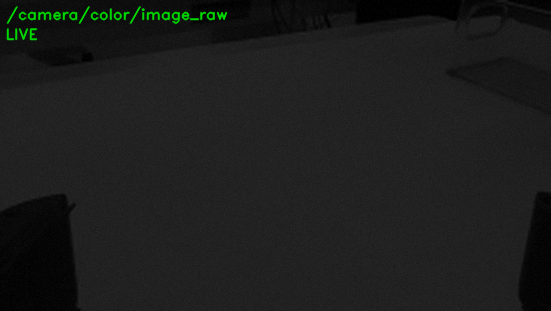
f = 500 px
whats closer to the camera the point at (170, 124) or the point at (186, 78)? the point at (170, 124)
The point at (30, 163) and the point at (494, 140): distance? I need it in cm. 30.8 cm
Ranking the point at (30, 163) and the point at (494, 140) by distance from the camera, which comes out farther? the point at (494, 140)
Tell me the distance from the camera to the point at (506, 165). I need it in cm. 32.6 cm
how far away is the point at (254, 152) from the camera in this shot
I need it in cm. 32.1 cm
